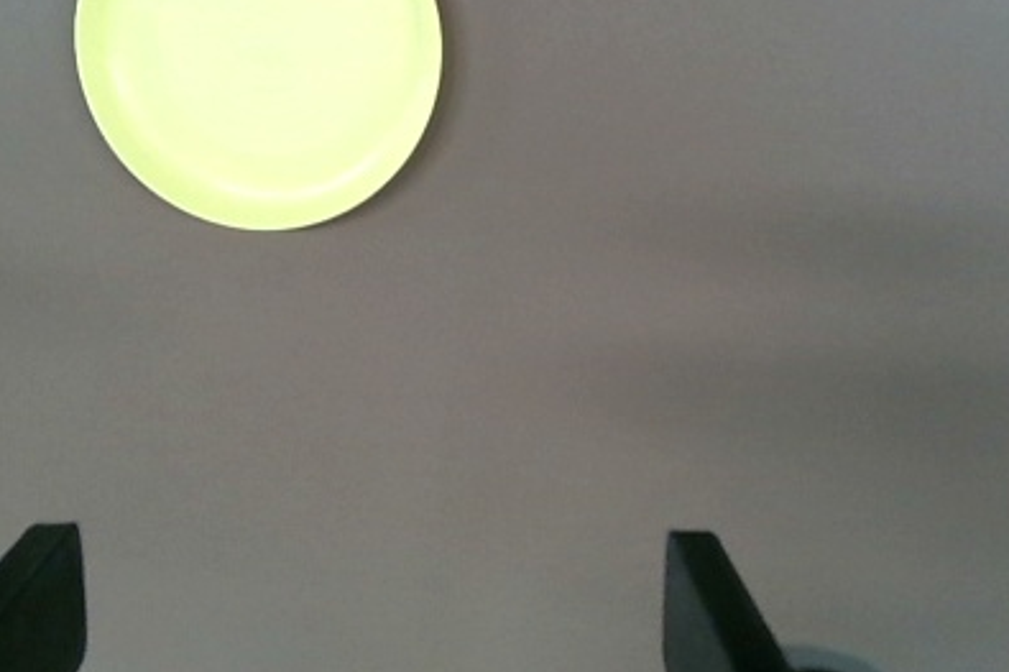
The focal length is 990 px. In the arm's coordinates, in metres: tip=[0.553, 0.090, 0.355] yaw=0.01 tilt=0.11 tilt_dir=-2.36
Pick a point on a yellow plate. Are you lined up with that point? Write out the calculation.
Yellow plate: pixel (259, 49)
Spot straight below the gripper: (477, 177)
Gap right in the image ≈ -0.111 m
Gap up in the image ≈ 0.067 m
Image right, in the arm's axes = (cos(yaw), sin(yaw)) = (cos(0.01), sin(0.01)) = (1.000, 0.010)
Image up, in the arm's axes = (-sin(yaw), cos(yaw)) = (-0.010, 1.000)
Move = gap right × image right + gap up × image up = -0.111 × (1.000, 0.010) + 0.067 × (-0.010, 1.000) = (-0.112, 0.066) m
Target = tip + move = (0.553, 0.090) + (-0.112, 0.066) = (0.441, 0.156) m
Distance to move = √((-0.112)² + 0.066²) = 0.130 m
Lined up (within 0.02 m)? 0.130 ≥ 0.02, so no
